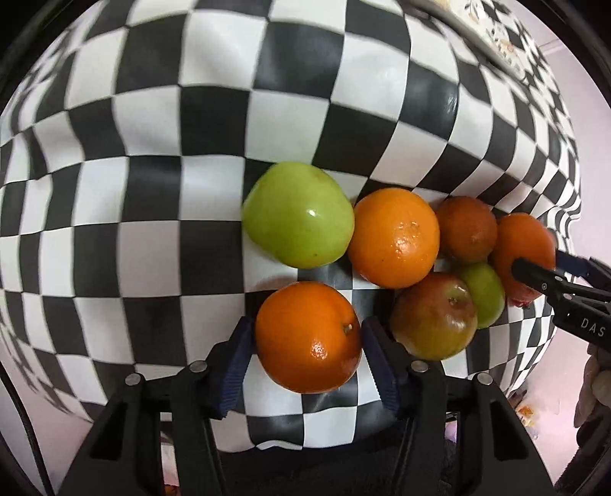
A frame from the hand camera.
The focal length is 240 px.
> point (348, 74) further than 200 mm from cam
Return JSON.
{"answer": false}
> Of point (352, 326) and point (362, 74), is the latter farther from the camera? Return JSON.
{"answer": false}
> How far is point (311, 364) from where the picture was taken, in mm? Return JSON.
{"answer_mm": 94}
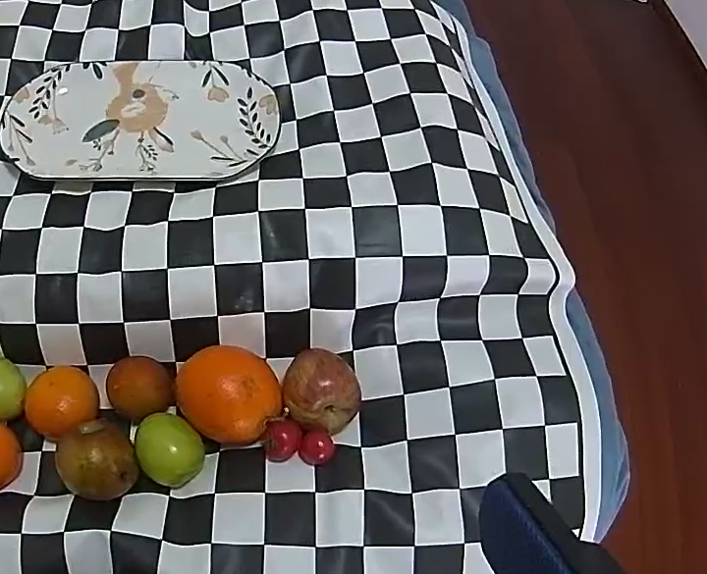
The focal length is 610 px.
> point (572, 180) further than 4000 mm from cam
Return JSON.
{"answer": false}
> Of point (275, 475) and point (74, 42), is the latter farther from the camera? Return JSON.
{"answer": true}
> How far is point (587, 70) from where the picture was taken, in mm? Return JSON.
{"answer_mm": 2277}
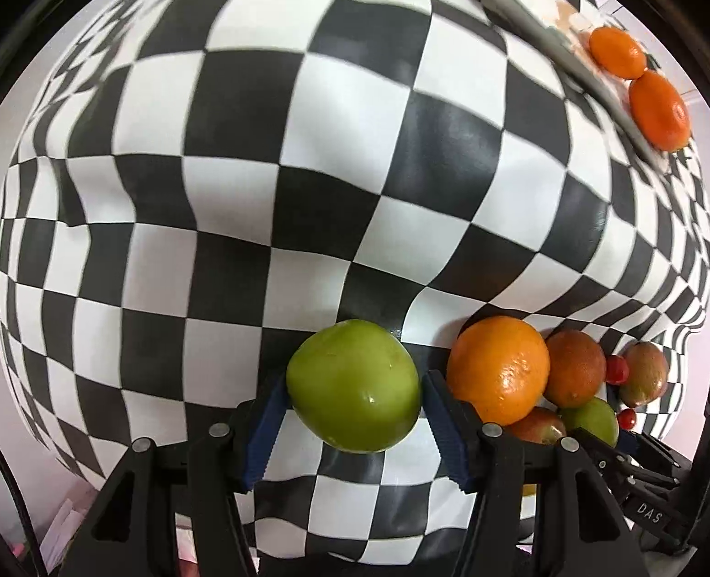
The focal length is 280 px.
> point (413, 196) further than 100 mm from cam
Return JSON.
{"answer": false}
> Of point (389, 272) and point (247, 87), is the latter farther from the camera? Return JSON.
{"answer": false}
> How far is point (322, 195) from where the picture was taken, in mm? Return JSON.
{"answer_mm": 84}
